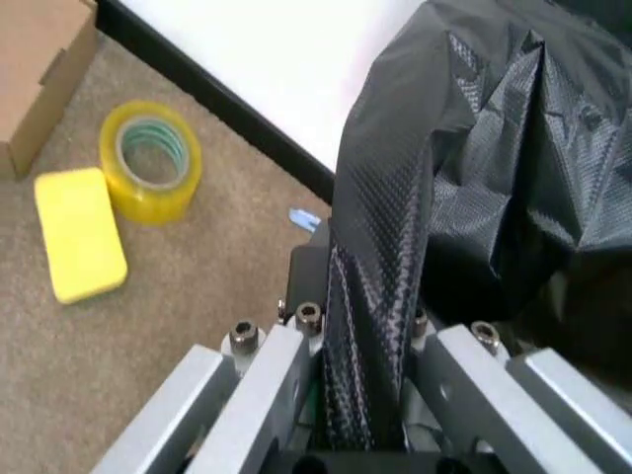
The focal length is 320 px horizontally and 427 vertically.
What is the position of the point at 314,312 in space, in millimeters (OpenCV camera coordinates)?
(0, 17, 99)

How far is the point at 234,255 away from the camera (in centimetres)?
47.3

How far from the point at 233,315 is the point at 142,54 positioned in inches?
12.91

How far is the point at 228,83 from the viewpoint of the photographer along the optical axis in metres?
0.492

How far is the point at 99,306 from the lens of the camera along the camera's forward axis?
359 millimetres

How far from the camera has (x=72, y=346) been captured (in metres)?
0.331

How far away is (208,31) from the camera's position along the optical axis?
0.438 m

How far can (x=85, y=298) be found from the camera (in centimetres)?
35.3

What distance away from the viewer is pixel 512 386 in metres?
0.066

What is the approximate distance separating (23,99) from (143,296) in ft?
0.654

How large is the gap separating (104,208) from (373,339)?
39.3cm

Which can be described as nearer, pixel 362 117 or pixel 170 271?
pixel 362 117

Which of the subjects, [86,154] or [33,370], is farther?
[86,154]

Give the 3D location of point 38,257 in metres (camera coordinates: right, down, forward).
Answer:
(-0.300, 0.014, 0.343)

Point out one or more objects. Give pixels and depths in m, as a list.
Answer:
- yellow sponge block (79,233): 0.350 m

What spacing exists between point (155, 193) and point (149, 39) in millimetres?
192

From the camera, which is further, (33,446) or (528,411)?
(33,446)

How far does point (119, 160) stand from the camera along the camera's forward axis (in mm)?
394
